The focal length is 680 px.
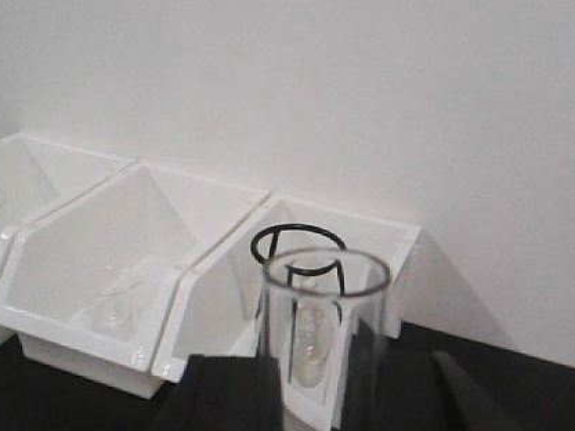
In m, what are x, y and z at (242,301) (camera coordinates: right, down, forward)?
(-0.042, 0.083, 0.652)

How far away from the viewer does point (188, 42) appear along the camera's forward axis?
0.680 metres

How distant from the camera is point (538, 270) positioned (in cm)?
63.7

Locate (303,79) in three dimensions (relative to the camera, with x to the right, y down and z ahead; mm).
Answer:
(16, -129, 649)

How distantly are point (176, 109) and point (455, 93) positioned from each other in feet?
0.944

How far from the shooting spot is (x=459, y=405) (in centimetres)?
9.8

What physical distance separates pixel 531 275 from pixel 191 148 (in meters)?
0.367

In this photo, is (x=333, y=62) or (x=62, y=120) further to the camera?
(x=62, y=120)

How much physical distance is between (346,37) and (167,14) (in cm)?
18.3

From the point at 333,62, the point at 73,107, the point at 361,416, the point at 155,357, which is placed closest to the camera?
the point at 361,416

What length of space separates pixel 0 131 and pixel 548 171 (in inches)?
24.15

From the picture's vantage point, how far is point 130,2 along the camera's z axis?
68.7 centimetres

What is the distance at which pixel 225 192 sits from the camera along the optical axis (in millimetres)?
725

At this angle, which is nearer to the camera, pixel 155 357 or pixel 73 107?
pixel 155 357

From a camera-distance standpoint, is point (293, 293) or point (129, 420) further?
point (129, 420)

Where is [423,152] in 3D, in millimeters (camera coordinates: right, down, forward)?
(127, -58, 633)

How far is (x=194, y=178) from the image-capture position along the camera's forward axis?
0.736m

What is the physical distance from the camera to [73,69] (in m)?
0.747

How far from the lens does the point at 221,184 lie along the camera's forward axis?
728 millimetres

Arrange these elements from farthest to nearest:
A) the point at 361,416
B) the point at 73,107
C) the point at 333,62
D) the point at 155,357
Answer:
the point at 73,107, the point at 333,62, the point at 155,357, the point at 361,416

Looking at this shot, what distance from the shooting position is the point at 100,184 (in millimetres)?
703

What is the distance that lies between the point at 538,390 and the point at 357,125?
0.299 metres

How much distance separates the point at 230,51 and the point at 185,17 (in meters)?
0.054
